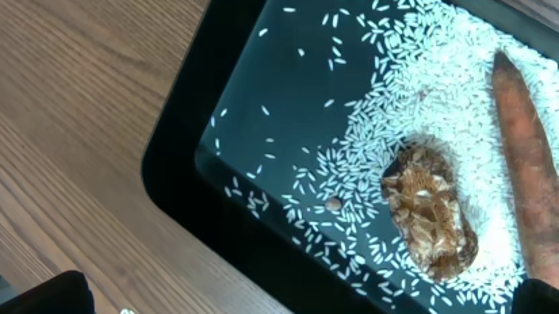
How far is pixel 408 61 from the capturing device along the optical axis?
0.731 ft

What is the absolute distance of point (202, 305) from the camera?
1.062 ft

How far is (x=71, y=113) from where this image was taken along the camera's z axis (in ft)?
1.092

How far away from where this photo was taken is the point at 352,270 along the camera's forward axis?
266 mm

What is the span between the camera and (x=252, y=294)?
0.303 metres

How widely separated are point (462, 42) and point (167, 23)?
0.178 metres

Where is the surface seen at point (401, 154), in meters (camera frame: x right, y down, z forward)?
(0.064, -0.001, 0.227)

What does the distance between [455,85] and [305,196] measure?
107 mm

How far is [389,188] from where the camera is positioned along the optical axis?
8.90 inches

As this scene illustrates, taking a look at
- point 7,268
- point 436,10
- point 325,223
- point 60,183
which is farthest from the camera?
point 7,268

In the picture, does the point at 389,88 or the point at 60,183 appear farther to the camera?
the point at 60,183

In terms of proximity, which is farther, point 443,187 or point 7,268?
point 7,268

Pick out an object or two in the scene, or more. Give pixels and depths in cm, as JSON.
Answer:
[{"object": "black tray", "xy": [219, 72], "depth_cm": 26.1}]

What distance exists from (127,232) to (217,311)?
0.089 meters

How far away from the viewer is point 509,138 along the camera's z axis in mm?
199

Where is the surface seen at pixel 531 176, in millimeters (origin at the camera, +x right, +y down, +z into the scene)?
(115, 9, 194)

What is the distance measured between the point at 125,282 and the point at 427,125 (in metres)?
0.258

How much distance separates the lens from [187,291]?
32.6cm
